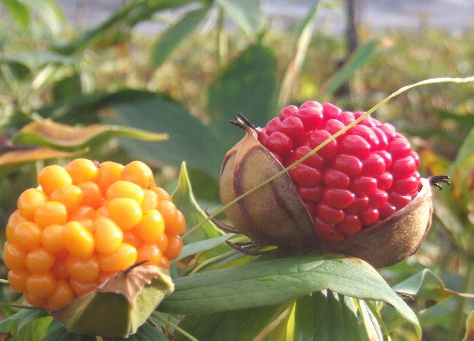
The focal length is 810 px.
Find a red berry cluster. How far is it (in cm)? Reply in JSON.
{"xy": [343, 166], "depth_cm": 13.7}
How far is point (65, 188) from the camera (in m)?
0.132
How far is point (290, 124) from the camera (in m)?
0.141
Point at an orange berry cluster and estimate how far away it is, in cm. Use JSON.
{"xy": [87, 229], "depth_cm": 12.8}
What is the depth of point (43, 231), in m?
0.128
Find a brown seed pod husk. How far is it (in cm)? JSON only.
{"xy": [295, 219], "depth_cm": 13.7}
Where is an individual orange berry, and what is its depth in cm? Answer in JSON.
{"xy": [118, 258], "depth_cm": 12.7}
